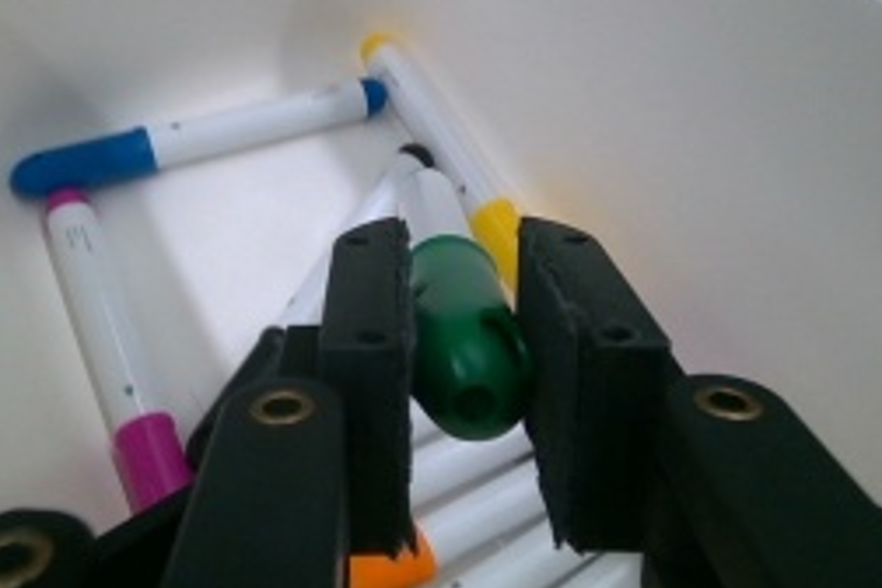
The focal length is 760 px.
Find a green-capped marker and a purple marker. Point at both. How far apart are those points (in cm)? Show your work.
Green-capped marker: at (474, 369), depth ≈ 8.9 cm
Purple marker: at (134, 393), depth ≈ 22.7 cm
Gap across the image ≈ 9.4 cm
Depth gap = 22.7 - 8.9 = 13.8 cm
Total distance = √(gap across the image² + depth gap²) = √(9.4² + 13.8²) = 16.7 cm
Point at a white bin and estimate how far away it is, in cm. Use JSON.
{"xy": [876, 253], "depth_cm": 17.1}
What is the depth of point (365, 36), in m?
0.30
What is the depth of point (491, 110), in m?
0.27
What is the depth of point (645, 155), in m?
0.22
